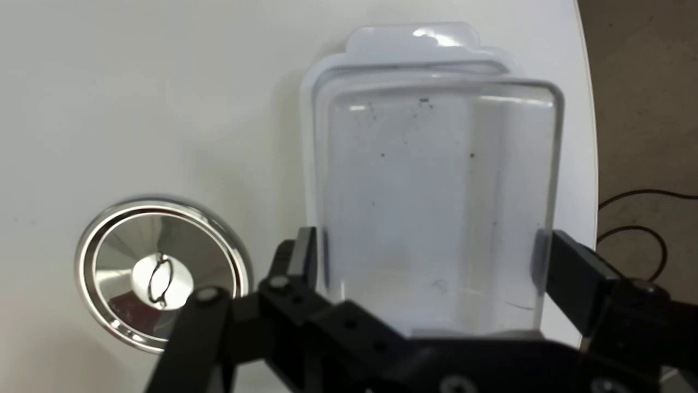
Along the viewing direction, how far away is the point at (228, 261)? I need it in millimetres. Just the number.
=> 226
Camera distance of the point at (161, 30)? I need it in millimetres. Just the number.
=> 193
How much distance separates the camera from the point at (344, 325)? I need it in millimetres. Just the number.
=> 92
Measure how far the point at (109, 65) and the point at (161, 30) are from each other. I need it in millimetres. Just the number.
=> 33
Need to know if the point at (109, 65) is further from the camera than the point at (643, 238). Yes or no?
=> No
Depth reading at the point at (78, 234)? I need it in millimetres. Just the number.
=> 224
Would you say the point at (511, 85) lies more than 400 millimeters from where the camera is? Yes or no?
=> No
